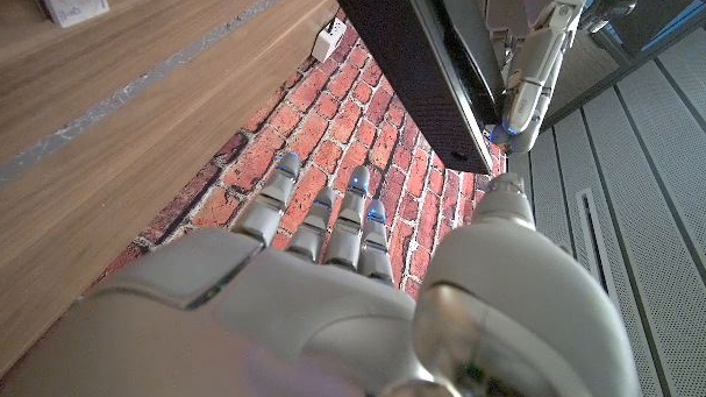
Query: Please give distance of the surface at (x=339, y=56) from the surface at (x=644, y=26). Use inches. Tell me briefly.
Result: The straight-line distance between the surface at (x=339, y=56) and the surface at (x=644, y=26) is 75.6 inches.
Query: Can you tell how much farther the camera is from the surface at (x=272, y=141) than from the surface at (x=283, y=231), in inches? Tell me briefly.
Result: The range offset of the surface at (x=272, y=141) beyond the surface at (x=283, y=231) is 3.4 inches.
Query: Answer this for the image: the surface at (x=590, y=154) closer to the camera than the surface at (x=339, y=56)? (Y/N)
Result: N
